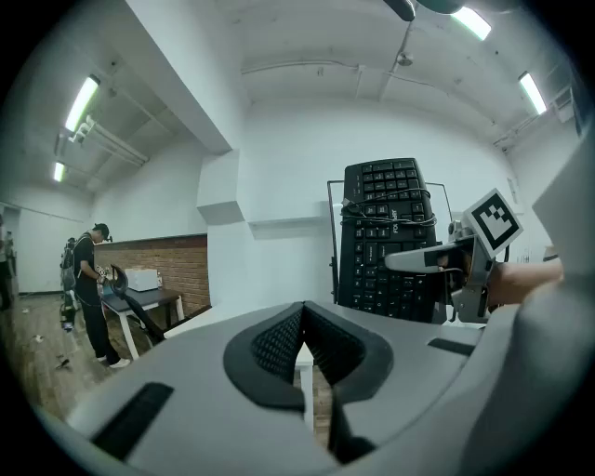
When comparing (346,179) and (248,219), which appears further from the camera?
(248,219)

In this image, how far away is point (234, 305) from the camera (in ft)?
3.458

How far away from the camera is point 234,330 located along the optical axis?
0.065 meters

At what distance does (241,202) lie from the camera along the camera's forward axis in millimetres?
1100

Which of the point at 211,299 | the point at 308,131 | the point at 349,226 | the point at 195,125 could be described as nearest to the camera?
the point at 349,226

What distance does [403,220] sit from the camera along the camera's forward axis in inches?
7.72

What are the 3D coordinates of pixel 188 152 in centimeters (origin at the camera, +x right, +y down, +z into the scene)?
(-148.4, -112.4, 141.2)

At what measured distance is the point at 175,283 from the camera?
1.370 metres

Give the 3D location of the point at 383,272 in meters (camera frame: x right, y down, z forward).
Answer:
(0.132, 0.058, 0.198)

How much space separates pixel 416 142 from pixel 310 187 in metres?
1.434

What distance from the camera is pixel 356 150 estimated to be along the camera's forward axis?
3.886 ft

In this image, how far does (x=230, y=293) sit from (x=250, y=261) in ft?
1.103

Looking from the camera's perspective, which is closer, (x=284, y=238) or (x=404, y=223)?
(x=404, y=223)

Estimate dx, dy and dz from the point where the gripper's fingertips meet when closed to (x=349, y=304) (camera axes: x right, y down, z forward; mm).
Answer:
(76, 62, 105)

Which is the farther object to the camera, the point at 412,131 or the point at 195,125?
the point at 412,131

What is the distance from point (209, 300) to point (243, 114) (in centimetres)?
213.2

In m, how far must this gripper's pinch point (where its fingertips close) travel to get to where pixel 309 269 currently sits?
1.149

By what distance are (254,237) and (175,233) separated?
98.0 cm

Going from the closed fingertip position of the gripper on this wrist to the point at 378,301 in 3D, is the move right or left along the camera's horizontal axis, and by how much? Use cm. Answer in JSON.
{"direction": "right", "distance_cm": 11.6}

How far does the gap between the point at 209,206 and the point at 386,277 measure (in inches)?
50.64

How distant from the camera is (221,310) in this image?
93.9 centimetres

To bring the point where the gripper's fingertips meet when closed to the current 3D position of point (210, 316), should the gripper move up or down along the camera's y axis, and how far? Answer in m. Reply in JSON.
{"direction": "down", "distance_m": 0.516}

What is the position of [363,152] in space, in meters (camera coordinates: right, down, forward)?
(0.618, -0.808, 1.176)

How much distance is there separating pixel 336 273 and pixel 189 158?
84.54 inches

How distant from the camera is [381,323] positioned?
0.067 metres

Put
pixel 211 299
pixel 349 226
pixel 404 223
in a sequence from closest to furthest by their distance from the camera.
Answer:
pixel 404 223
pixel 349 226
pixel 211 299

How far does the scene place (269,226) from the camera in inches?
51.47
